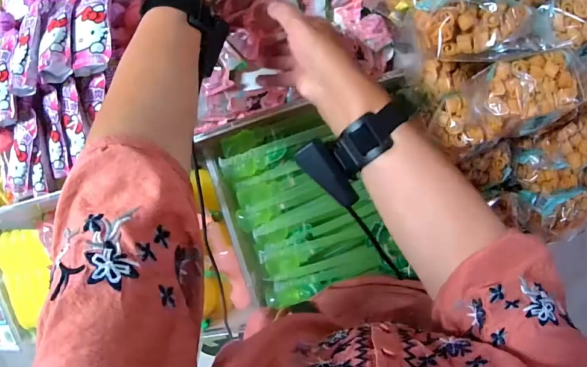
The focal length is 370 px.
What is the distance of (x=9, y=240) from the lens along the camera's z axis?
0.581 metres

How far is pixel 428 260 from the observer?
305mm

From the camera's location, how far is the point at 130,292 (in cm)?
18.6

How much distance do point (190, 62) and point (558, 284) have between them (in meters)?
0.391

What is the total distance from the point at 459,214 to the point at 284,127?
0.305 m

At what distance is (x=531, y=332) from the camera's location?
207mm

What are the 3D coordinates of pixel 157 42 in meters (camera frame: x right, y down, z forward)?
(-0.114, -0.116, 0.279)

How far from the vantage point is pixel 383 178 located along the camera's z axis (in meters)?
0.317

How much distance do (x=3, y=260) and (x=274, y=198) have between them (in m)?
0.595

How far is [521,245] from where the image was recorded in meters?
0.265

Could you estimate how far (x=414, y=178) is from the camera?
0.971 ft

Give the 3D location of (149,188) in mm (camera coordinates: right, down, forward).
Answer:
(-94, 4, 229)

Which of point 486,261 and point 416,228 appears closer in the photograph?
point 486,261

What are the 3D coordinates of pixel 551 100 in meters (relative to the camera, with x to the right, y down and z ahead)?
(0.216, -0.065, 0.250)

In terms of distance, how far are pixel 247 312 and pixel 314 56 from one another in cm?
40.2

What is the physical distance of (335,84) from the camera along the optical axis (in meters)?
0.319

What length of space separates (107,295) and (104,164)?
0.092 m

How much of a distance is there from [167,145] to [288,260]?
0.317m

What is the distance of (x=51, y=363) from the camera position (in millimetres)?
145
